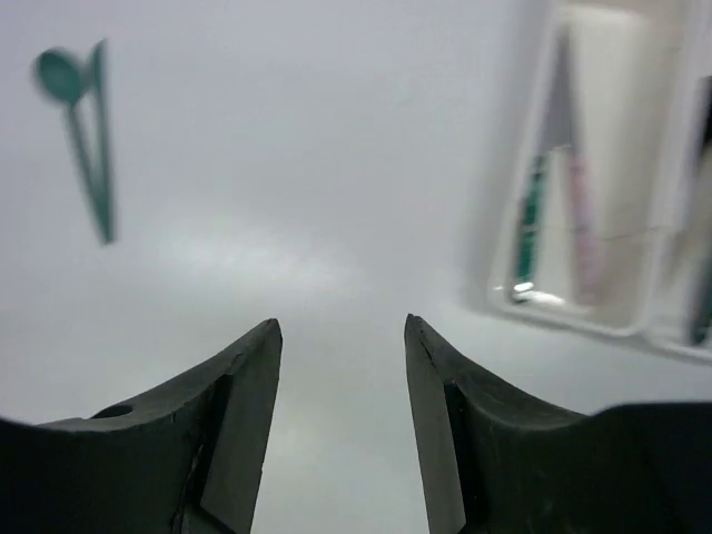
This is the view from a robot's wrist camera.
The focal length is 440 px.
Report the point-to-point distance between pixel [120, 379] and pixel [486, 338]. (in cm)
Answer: Around 30.0 cm
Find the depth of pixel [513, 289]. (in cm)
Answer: Around 34.3 cm
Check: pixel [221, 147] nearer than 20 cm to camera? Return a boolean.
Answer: False
